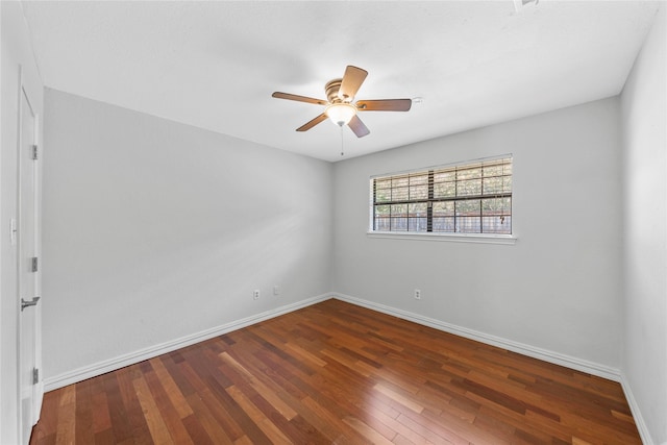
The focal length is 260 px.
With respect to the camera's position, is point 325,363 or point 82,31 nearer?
point 82,31

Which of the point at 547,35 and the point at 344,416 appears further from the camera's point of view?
the point at 344,416

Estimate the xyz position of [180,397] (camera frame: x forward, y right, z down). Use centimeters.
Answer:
(200, -116, 133)

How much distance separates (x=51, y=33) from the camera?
1.46 m

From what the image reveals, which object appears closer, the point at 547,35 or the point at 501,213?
the point at 547,35

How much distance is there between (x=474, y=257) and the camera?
9.71 feet

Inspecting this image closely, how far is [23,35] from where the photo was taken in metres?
1.36

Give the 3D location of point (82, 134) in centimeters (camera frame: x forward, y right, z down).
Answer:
(223, -211, -74)

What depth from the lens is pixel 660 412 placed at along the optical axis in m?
1.39

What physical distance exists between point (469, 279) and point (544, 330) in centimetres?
77

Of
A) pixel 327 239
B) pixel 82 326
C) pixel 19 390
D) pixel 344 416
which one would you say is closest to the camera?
pixel 19 390

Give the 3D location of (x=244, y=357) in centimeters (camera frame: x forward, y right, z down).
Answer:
(257, -87, 132)

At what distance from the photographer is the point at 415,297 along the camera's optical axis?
3.47 m

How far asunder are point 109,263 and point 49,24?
177cm

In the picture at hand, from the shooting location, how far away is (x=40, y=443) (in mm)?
1587

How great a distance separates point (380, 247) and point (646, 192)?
2.62 meters

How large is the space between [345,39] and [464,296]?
111 inches

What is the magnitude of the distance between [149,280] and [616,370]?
4.22 meters

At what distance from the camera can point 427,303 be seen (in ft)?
11.0

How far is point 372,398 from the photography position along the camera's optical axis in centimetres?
198

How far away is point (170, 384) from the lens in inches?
85.4

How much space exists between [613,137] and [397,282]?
257 centimetres

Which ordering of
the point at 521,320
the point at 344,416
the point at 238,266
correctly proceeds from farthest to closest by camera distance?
the point at 238,266 → the point at 521,320 → the point at 344,416
